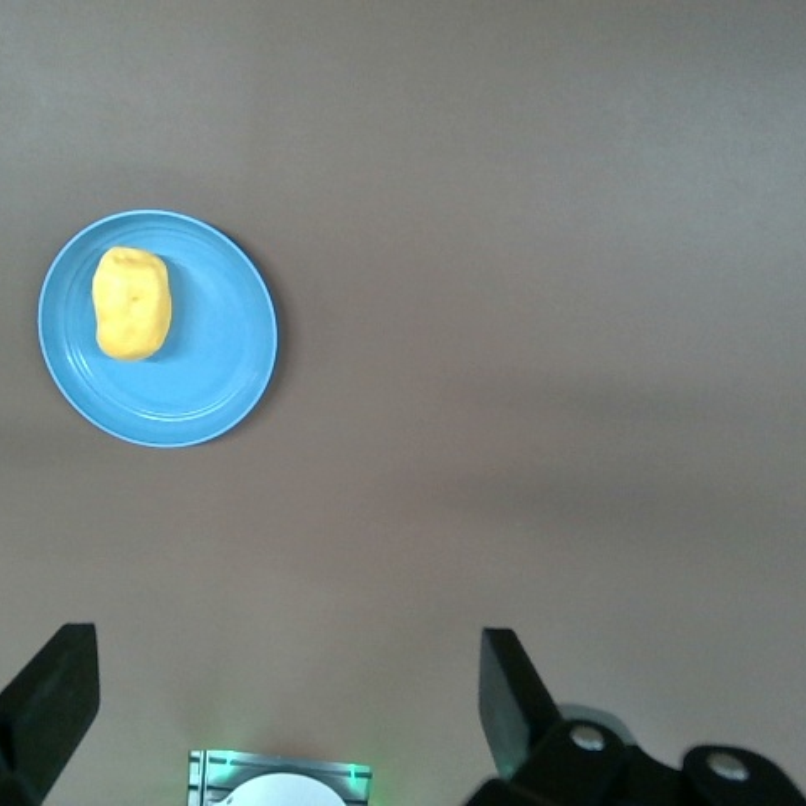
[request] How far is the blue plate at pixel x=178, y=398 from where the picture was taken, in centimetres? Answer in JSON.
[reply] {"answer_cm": 57.0}
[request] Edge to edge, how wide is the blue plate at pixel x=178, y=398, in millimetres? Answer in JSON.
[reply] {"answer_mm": 199}
